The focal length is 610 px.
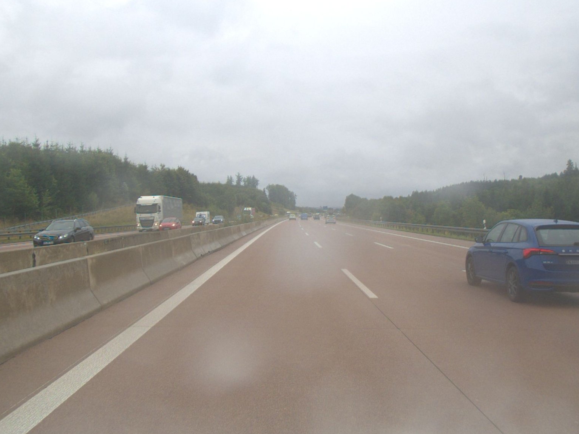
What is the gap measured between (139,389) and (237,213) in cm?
5282

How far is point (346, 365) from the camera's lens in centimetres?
622

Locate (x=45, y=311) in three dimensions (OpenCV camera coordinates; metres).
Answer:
(-3.07, 1.14, 7.73)

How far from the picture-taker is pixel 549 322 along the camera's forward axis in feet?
29.2

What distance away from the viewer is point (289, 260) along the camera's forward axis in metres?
20.2

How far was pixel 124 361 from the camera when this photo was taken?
248 inches

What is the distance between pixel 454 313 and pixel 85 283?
18.8 ft

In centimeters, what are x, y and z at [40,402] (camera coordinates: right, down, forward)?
(-200, 142, 494)

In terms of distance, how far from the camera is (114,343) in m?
7.18

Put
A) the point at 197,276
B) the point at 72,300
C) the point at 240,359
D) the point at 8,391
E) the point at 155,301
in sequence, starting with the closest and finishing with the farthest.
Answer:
the point at 8,391
the point at 240,359
the point at 72,300
the point at 155,301
the point at 197,276

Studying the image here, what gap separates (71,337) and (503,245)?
838cm

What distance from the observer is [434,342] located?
741 centimetres

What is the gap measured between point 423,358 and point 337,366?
105 centimetres

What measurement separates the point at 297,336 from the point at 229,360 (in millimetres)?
1434

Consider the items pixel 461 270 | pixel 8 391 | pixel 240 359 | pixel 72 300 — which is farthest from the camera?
pixel 461 270

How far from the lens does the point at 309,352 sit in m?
6.75

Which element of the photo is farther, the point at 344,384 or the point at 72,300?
the point at 72,300

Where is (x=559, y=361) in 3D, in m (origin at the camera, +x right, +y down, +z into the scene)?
(2.89, 1.47, 6.50)

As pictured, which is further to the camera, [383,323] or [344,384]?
[383,323]

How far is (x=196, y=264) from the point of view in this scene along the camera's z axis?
59.6ft

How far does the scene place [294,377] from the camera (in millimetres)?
5749

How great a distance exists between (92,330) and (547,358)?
18.2 feet

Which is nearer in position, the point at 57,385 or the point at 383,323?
the point at 57,385
